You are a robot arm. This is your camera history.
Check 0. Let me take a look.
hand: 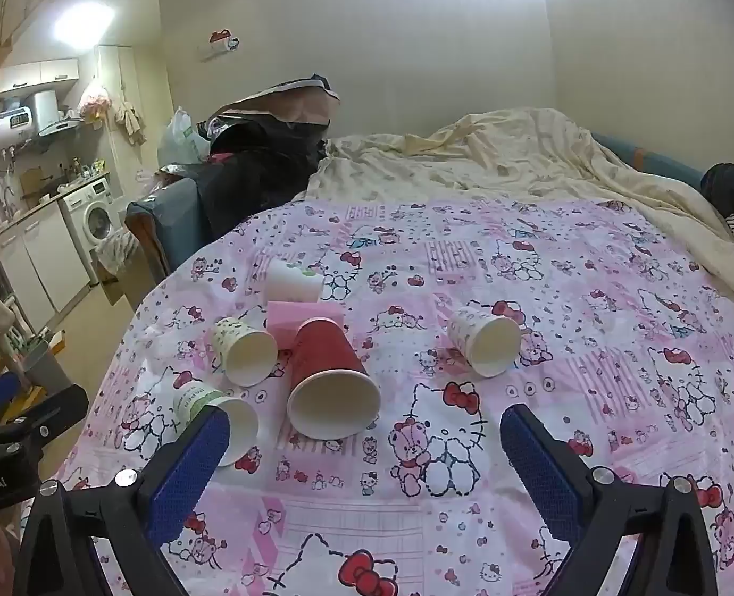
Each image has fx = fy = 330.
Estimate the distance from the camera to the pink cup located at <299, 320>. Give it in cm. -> 38.7 centimetres
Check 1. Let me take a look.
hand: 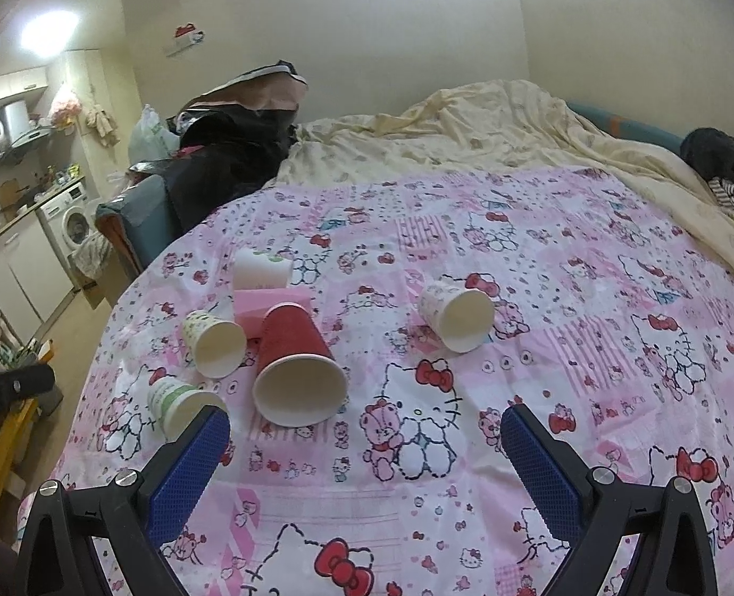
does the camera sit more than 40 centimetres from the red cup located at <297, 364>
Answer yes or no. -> No
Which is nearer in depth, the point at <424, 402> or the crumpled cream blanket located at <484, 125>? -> The point at <424, 402>
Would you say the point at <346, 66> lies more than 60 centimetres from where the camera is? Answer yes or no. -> Yes
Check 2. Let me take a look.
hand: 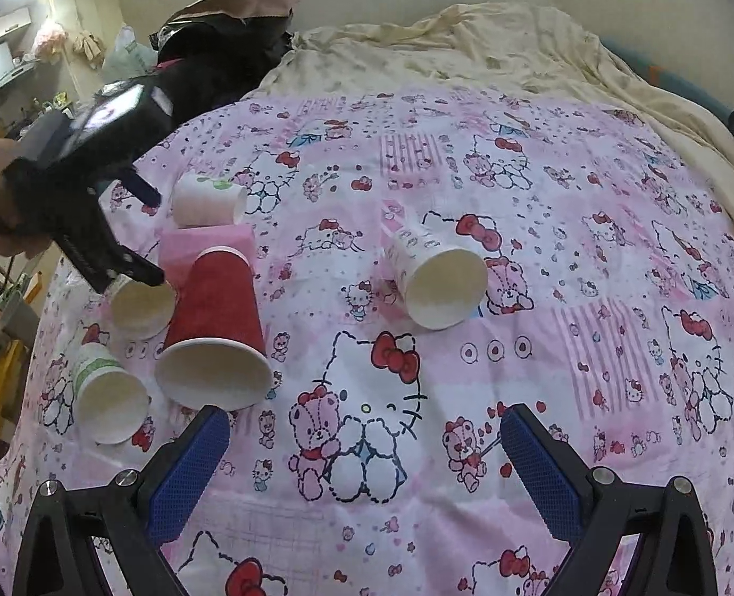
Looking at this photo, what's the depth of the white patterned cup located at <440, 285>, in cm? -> 23.3 centimetres
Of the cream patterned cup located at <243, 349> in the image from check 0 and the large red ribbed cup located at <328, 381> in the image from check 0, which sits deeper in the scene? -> The cream patterned cup
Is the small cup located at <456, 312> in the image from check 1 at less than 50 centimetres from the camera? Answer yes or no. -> Yes
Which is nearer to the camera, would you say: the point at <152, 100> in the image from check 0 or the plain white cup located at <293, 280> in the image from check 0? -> The plain white cup located at <293, 280> in the image from check 0
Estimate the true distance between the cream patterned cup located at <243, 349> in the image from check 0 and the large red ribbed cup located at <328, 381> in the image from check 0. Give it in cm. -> 12.4 centimetres
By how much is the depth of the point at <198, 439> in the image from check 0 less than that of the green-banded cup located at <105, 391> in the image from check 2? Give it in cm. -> 10.8 centimetres
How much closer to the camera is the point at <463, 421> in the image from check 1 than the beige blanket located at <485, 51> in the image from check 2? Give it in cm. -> 55.3 centimetres
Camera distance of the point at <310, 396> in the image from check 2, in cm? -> 23.2 centimetres
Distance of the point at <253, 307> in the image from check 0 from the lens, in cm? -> 49.6 centimetres
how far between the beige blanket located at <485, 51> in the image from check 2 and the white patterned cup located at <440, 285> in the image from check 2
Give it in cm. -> 109.3 centimetres
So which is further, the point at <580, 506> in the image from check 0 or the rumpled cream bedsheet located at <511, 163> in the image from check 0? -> The rumpled cream bedsheet located at <511, 163> in the image from check 0
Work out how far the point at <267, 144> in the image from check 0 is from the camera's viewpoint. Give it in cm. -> 106.3 centimetres
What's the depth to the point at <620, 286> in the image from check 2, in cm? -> 24.7 centimetres
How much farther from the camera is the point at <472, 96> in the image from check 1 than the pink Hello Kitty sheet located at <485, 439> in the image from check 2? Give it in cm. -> 99.6 centimetres
